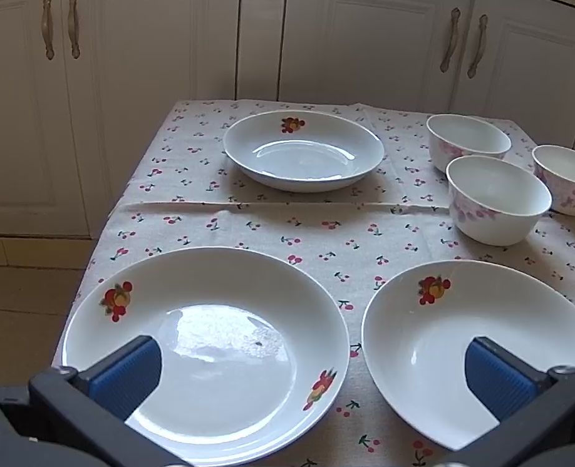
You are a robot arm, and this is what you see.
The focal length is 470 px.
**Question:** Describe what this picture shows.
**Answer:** Three white plates with floral decorations and three white bowls or cups sit on a flower-patterned cloth in front of pale cabinets, with two blue-padded gripper fingers in the foreground.

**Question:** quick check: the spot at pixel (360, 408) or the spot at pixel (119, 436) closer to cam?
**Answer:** Should be the spot at pixel (119, 436).

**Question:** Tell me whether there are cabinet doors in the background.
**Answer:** Yes, there are.

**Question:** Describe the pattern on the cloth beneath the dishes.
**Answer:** Small red flowers on a pale background

